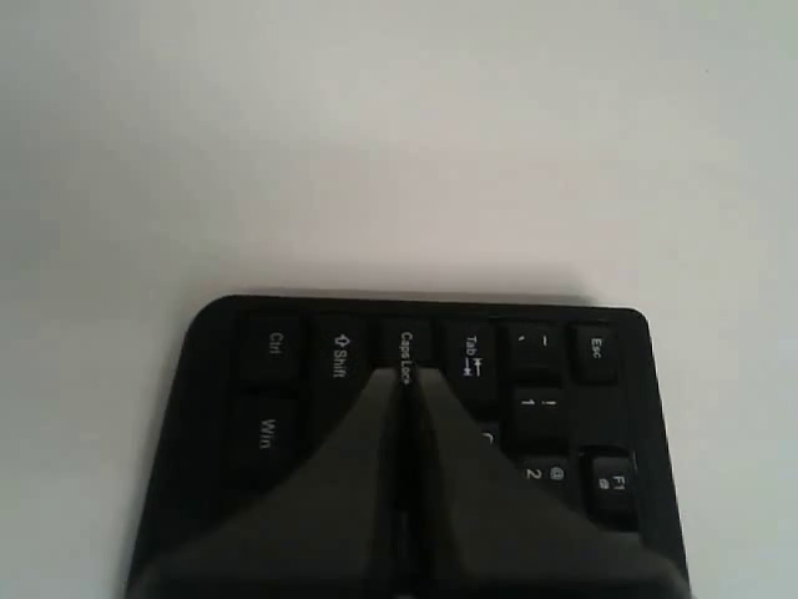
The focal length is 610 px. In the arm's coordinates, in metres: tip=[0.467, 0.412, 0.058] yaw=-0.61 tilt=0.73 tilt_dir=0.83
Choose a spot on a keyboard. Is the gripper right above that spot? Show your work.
Keyboard: pixel (611, 376)
Where the gripper would land: (373, 466)
Offset right in the image ≈ 0.068 m
Offset up in the image ≈ 0.025 m
Image right, in the arm's axes = (cos(yaw), sin(yaw)) = (cos(-0.61), sin(-0.61)) = (0.820, -0.573)
Image up, in the arm's axes = (-sin(yaw), cos(yaw)) = (0.573, 0.820)
Move = offset right × image right + offset up × image up = 0.068 × (0.820, -0.573) + 0.025 × (0.573, 0.820) = (0.070, -0.018) m
Goal = tip + move = (0.467, 0.412) + (0.070, -0.018) = (0.537, 0.394) m
Distance to move = √(0.070² + (-0.018)²) = 0.072 m
Lined up (within 0.02 m)? 0.072 ≥ 0.02, so no
